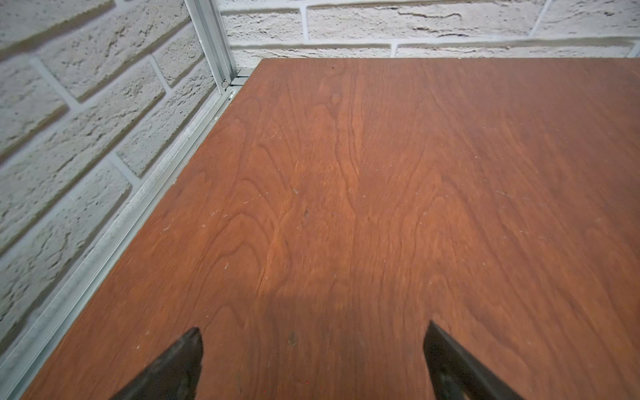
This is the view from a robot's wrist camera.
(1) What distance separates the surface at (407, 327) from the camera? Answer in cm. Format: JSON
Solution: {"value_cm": 13.6}
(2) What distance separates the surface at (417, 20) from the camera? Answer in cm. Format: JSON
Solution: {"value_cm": 32.3}
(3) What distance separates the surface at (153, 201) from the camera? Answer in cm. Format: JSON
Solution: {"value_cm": 26.3}
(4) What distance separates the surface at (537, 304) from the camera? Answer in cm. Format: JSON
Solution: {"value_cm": 13.8}
